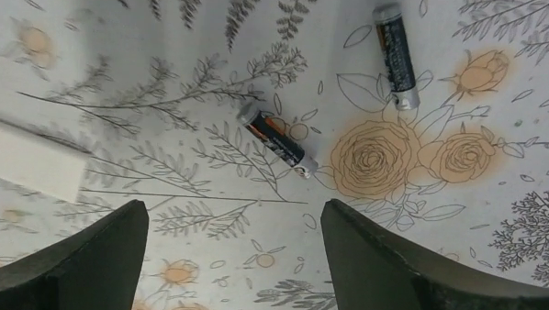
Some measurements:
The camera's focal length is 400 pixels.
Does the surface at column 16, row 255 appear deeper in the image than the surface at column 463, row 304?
yes
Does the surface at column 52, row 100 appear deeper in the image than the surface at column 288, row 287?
no
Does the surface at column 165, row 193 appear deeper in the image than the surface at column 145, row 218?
yes
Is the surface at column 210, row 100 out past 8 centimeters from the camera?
yes
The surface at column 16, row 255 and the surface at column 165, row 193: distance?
9.4 centimeters
